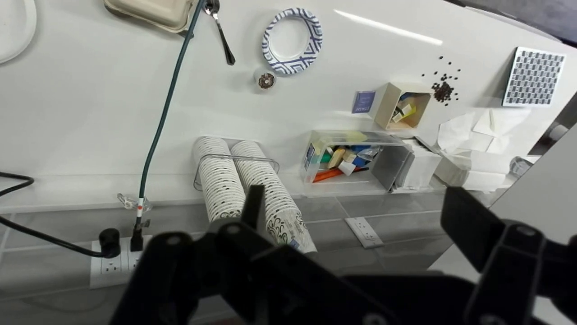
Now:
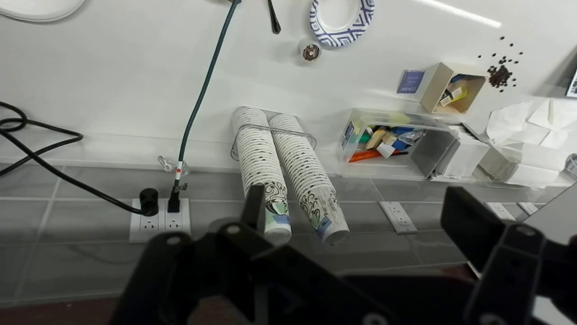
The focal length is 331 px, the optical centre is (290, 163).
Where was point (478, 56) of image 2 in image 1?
[422, 74]
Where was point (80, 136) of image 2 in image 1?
[31, 180]
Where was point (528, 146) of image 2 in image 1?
[475, 153]
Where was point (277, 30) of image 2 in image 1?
[231, 62]
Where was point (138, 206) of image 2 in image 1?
[98, 249]
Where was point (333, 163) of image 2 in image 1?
[298, 184]
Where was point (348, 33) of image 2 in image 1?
[300, 61]
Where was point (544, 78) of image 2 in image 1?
[482, 91]
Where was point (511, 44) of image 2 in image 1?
[449, 62]
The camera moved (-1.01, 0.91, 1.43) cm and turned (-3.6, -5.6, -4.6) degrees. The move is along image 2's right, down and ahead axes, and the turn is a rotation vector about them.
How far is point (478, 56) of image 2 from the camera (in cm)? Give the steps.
Same point in image 1: (422, 74)
Lens distortion: small
Without the rotation = (422, 74) rotated by (3.6, 5.6, 4.6) degrees = (472, 60)
Parallax in x = 472 − 478 = -6 px, too small to triangulate
Estimated depth ≈ 97.5 cm
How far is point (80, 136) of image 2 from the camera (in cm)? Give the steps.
Same point in image 1: (31, 180)
Lens distortion: small
Without the rotation = (31, 180) rotated by (3.6, 5.6, 4.6) degrees = (80, 141)
Parallax in y = 141 − 136 = 5 px, too small to triangulate
Estimated depth ≈ 77.2 cm
